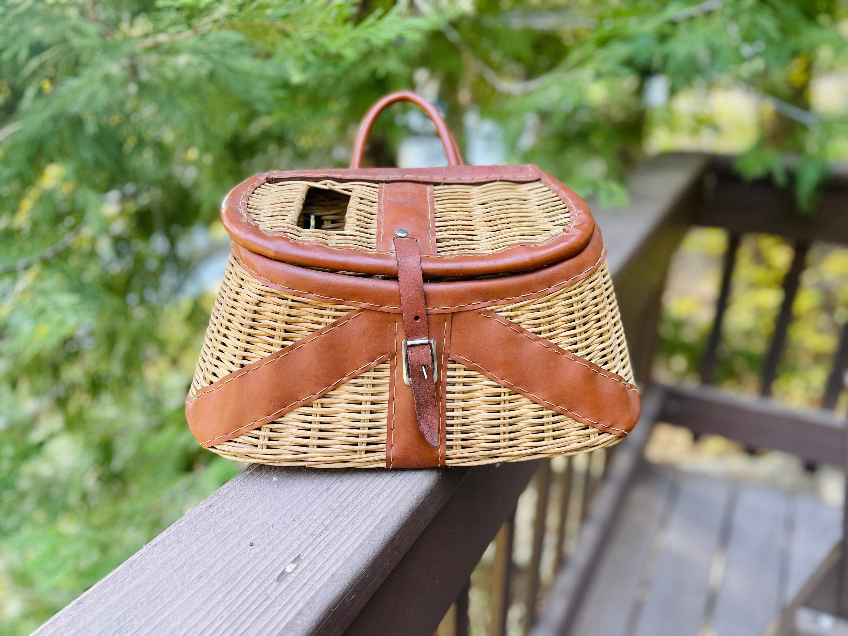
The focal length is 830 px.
<question>What depth would a depth sensor at the camera report for the wicker fishing creel basket @ <359, 317>?</question>
<answer>Around 57.3 centimetres.</answer>
<question>What's the z-distance of the woven wicker body @ <367, 394> from the camera?</question>
<answer>The depth is 58.7 centimetres.</answer>
<question>If you measured straight from the woven wicker body @ <367, 394> to the wicker fishing creel basket @ <359, 317> with a ruler, what would you get?</question>
<answer>About 5.6 centimetres apart.</answer>
<question>How far does point <351, 263> lie from the point of view of this shot?</question>
<answer>About 56.1 centimetres.</answer>
<question>Quick sanity check: the wicker basket lid @ <458, 216> more than 30 centimetres out from the camera? Write 1 for yes and 0 for no.</question>
<answer>1</answer>
<question>Quick check: how far is the wicker basket lid @ <458, 216> from point <351, 263>?</question>
<answer>Just about 11.3 centimetres.</answer>
<question>Please give distance of point <393, 263> from point <272, 532>.</question>
<answer>Just about 19.4 centimetres.</answer>
